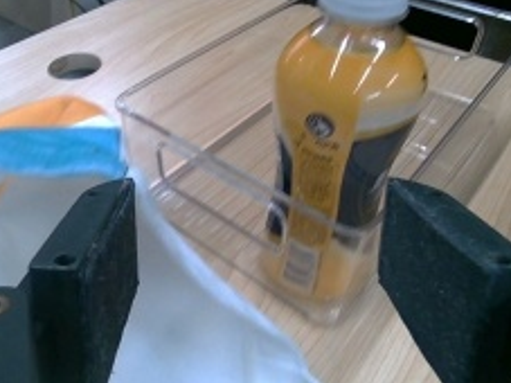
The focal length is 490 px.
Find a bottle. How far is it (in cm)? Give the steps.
Pixel: (350, 68)
Edges: (276, 117), (410, 126)
Apparent span = sqrt((410 - 276)^2 + (126 - 117)^2) = 134 px
Real span: about 5.2 cm
Depth = focal length * real span / apparent span = 490 * 5.2 / 134 = 19.0 cm
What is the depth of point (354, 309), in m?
0.263
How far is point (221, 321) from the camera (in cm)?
22.1
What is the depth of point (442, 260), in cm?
7.9
